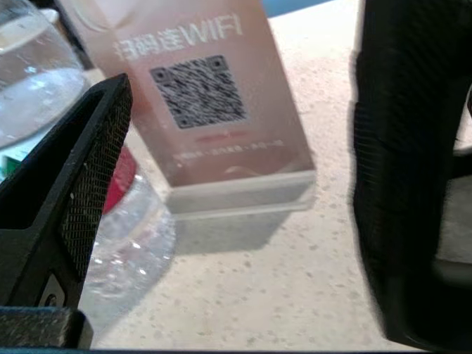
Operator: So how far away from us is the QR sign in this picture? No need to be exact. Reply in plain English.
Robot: Looks like 10 in.
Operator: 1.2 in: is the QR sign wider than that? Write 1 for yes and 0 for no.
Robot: 1
